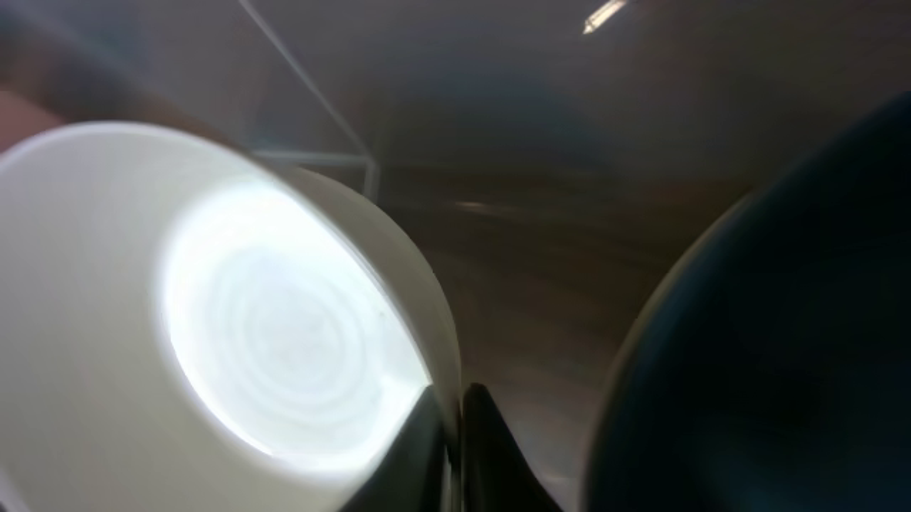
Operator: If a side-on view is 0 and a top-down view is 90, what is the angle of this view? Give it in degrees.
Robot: 72
